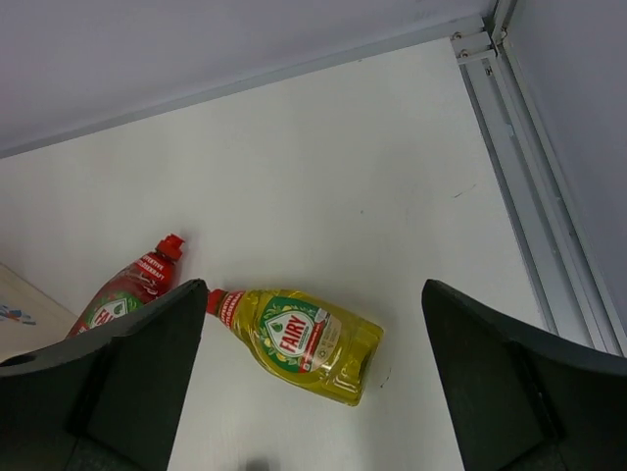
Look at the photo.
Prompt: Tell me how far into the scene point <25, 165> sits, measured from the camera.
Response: 57.2 centimetres.

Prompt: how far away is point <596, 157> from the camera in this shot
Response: 39.4 centimetres.

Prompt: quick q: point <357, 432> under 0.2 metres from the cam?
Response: No.

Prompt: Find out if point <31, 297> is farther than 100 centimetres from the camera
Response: No.

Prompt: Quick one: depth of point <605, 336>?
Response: 38.7 centimetres.

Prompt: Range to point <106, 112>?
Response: 56.2 centimetres.

